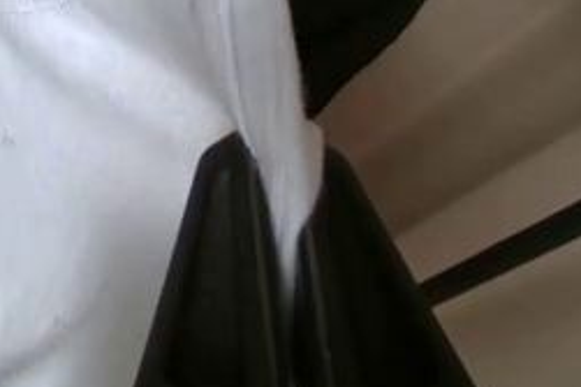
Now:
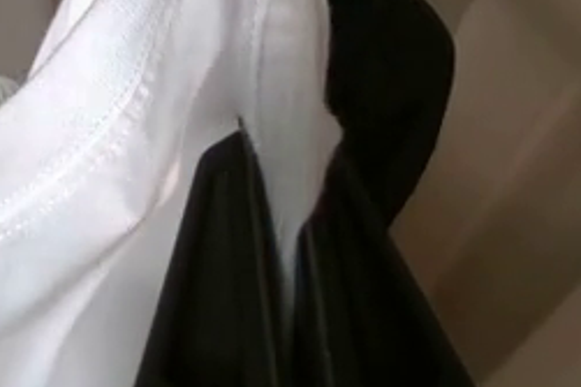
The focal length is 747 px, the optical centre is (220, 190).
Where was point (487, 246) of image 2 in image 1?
[429, 128]
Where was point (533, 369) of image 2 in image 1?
[431, 247]
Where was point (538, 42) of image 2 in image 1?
out of view
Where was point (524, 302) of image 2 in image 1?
[444, 186]
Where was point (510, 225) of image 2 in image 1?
[455, 115]
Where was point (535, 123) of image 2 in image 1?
[510, 27]
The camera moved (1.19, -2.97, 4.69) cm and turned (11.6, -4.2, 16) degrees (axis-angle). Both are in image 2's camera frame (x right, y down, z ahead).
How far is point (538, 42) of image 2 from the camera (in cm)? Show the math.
In image 1: out of view, so can't triangulate
Estimated depth: about 59.1 cm
